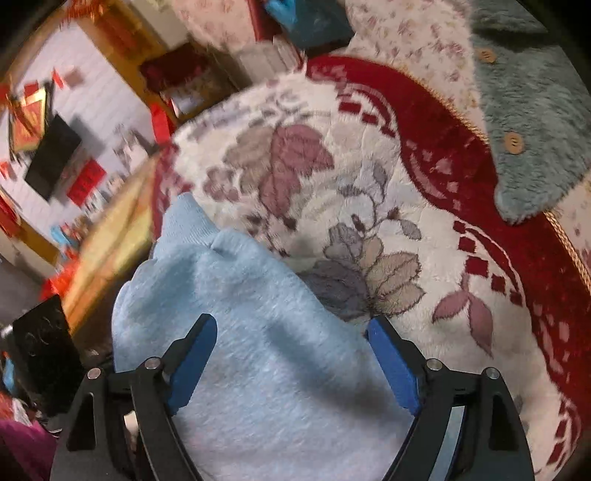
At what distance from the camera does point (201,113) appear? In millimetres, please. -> Depth: 945 millimetres.
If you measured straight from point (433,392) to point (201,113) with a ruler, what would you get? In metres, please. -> Close to 1.295 metres.
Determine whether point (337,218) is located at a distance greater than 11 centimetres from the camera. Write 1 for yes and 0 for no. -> 1
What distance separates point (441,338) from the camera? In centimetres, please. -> It's roughly 15.7 centimetres from the lens.
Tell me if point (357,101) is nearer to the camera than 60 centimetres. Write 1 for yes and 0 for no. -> 1
